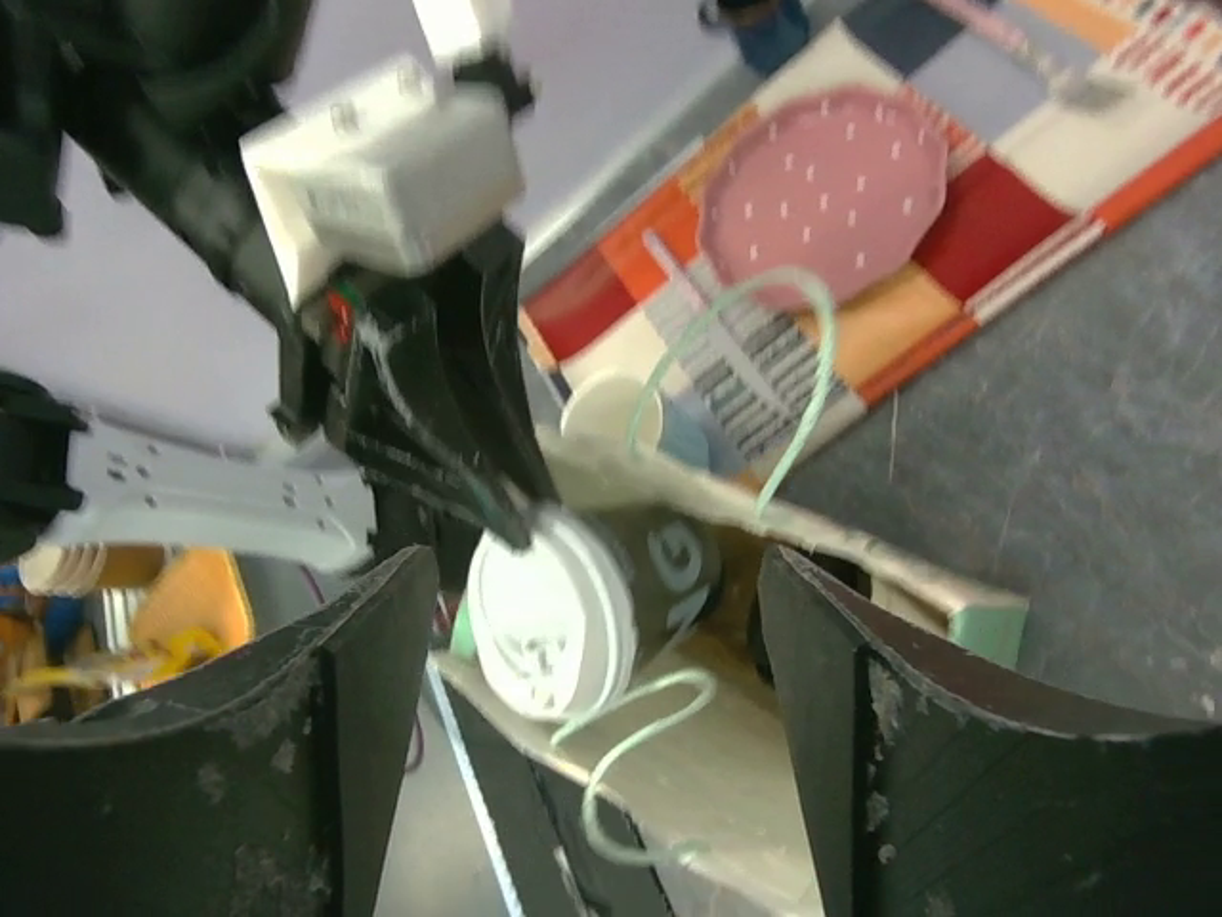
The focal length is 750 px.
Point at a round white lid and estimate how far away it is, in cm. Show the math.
Pixel: (548, 606)
Edge pixels: (531, 544), (579, 713)
Apparent size = √((579 − 531)² + (713 − 544)²) = 176 px
Physical size ≈ 6.8 cm
Depth = focal length × physical size / apparent size = 750 × 6.8 / 176 = 29.0 cm
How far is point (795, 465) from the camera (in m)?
0.56
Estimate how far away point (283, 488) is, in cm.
50.9
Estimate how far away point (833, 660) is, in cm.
9.9
